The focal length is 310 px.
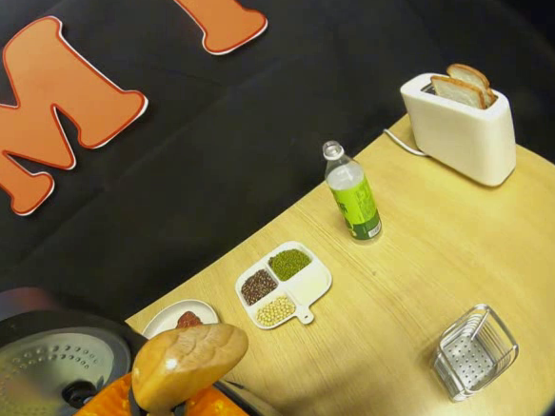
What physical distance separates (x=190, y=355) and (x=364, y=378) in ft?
1.27

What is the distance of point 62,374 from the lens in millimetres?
194

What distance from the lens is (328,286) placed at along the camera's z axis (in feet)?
1.69

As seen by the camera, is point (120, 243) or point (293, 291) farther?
point (120, 243)

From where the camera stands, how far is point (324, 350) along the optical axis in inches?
17.05

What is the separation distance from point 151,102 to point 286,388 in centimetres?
61.9

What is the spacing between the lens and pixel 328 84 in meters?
0.67

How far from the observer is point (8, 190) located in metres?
0.44

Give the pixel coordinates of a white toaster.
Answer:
(459,129)

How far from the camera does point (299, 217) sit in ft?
2.33

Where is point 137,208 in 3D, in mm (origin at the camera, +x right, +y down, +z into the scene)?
(-300, -3, 608)

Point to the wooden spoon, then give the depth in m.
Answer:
(188, 365), 0.087 m

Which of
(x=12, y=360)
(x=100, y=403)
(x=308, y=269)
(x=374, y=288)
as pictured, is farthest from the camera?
(x=308, y=269)

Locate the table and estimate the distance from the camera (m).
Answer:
(399, 267), 0.490 m

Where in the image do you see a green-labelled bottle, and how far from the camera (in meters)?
[354,194], 0.478 meters

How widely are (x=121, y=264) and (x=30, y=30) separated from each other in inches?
25.45

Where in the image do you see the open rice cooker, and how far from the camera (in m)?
[32, 373], 0.166 m

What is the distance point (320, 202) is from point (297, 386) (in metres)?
0.45

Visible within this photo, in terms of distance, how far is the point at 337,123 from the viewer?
28.84 inches

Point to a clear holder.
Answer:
(473, 352)

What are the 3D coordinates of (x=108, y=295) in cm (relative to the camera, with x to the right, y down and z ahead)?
(-44.1, 27.0, 68.8)

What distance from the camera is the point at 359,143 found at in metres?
0.79

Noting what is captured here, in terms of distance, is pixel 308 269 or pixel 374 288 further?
pixel 308 269
